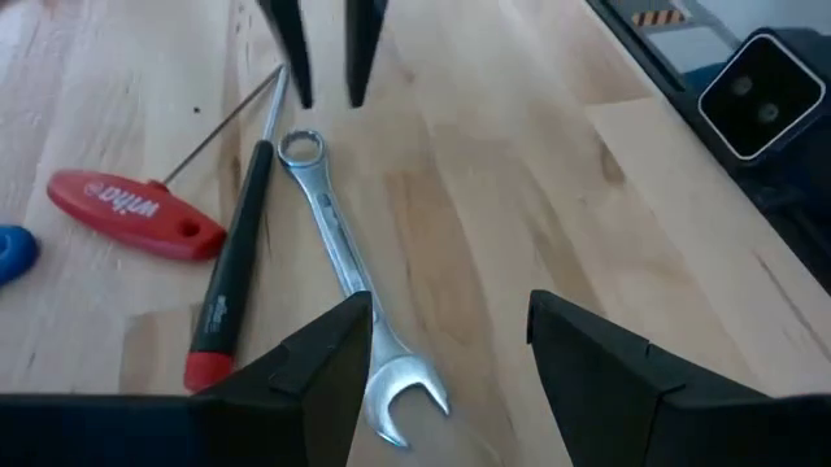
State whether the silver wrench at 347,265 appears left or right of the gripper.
Left.
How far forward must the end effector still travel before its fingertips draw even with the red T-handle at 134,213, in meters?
0.054 m.
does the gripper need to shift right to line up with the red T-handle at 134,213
Nope.
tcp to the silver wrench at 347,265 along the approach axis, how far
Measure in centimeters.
5.4 cm.
